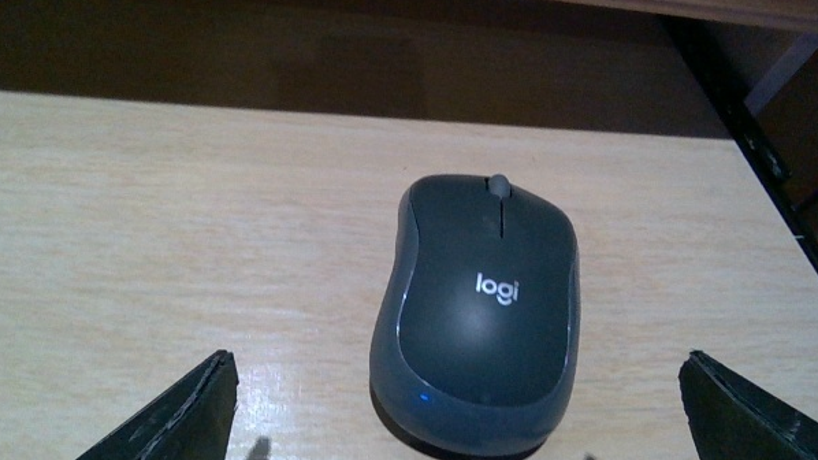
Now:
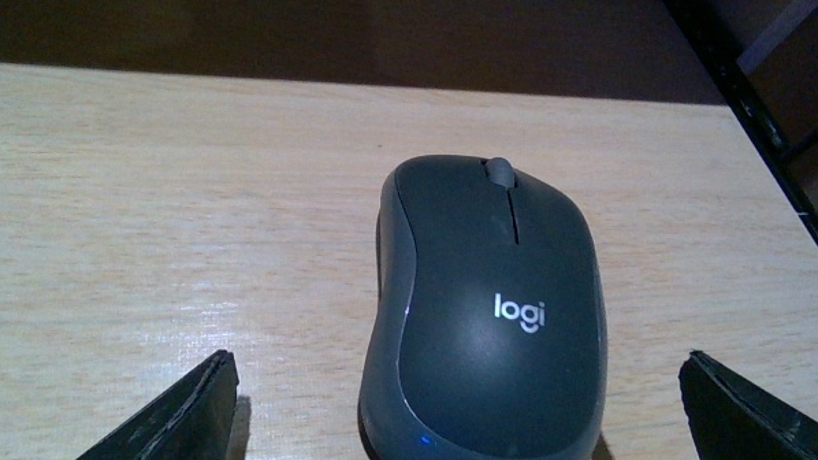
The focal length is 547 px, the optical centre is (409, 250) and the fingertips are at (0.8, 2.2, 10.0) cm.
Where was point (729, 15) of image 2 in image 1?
[737, 59]
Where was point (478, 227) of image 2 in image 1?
[470, 225]
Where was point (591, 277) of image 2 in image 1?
[568, 267]
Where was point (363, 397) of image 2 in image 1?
[371, 362]
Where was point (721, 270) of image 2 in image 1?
[712, 282]
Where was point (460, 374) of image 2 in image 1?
[447, 336]
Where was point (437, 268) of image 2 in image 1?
[434, 255]
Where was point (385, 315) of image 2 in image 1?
[391, 293]
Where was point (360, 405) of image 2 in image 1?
[370, 370]
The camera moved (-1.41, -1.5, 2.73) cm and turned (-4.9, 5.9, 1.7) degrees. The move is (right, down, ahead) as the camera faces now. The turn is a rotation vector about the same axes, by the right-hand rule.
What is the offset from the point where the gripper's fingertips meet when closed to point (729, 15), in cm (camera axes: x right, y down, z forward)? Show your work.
Match in image 1: (737, 59)
Lens distortion: small
With the camera's turn undone = (737, 59) rotated by (4.9, -5.9, -1.7) degrees = (668, 8)
Parallax in x = 668 - 729 = -61 px
Pixels from centre = 668 - 409 = 259 px
Depth = (focal length · move right - pixels from centre · move ahead) / parallax = (547 · (-1.41) - 259 · 2.73) / (-61) = (-771.27 - 707.07) / (-61) = -1478.34 / (-61) = 24.2 cm
Right of the camera ≈ 14.3 cm
Down from the camera ≈ -10.6 cm
Offset = (right, down, depth) - fingertips = (14.3, -10.6, 24.2) - (0.8, 2.2, 10.0) = (13.5, -12.8, 14.2) cm
Between the fingers? no
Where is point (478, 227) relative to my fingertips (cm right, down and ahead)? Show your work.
Match in image 1: (470, 225)
Lens distortion: small
With the camera's turn undone = (470, 225) rotated by (4.9, -5.9, -1.7) degrees = (412, 177)
Parallax in x = 412 - 478 = -66 px
Pixels from centre = 412 - 409 = 3 px
Depth = (focal length · move right - pixels from centre · move ahead) / parallax = (547 · (-1.41) - 3 · 2.73) / (-66) = (-771.27 - 8.19) / (-66) = -779.46 / (-66) = 11.8 cm
Right of the camera = (x - centre x) · depth / focal length = (478 - 409) · 11.8 / 547 = 1.5 cm
Down from the camera = (y - centre y) · depth / focal length = (227 - 250) · 11.8 / 547 = -0.5 cm
Offset = (right, down, depth) - fingertips = (1.5, -0.5, 11.8) - (0.8, 2.2, 10.0) = (0.7, -2.7, 1.8) cm
Between the fingers? no
